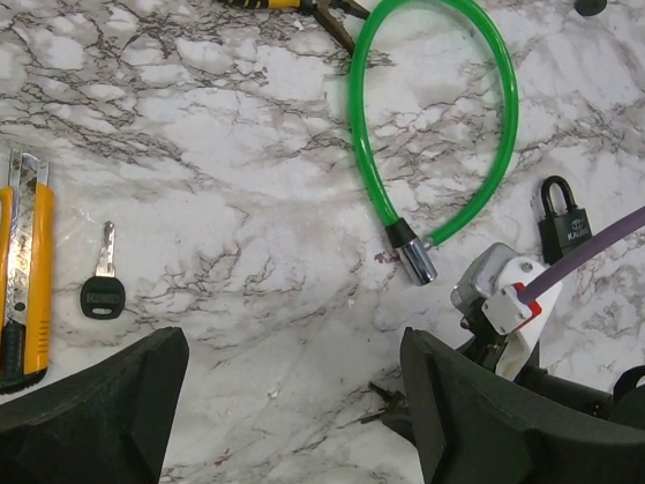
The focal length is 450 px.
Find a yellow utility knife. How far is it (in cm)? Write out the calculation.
Position in the image: (13, 364)
Endpoints: (3, 393), (41, 160)
Span in pixels = √((41 − 3)² + (393 − 160)²) = 236 px
Real span ≈ 13.8 cm
Depth = focal length × real span ÷ span in pixels = 450 × 13.8 ÷ 236 = 26.3 cm
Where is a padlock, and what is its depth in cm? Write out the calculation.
Position in the image: (564, 231)
Endpoints: (539, 222), (585, 214)
Span in pixels = √((585 − 539)² + (222 − 214)²) = 47 px
Real span ≈ 4.8 cm
Depth = focal length × real span ÷ span in pixels = 450 × 4.8 ÷ 47 = 46.0 cm
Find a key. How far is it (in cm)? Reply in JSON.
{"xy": [103, 291], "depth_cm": 28.9}
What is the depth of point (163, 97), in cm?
31.2
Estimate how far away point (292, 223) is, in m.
0.350
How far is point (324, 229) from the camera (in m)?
0.362
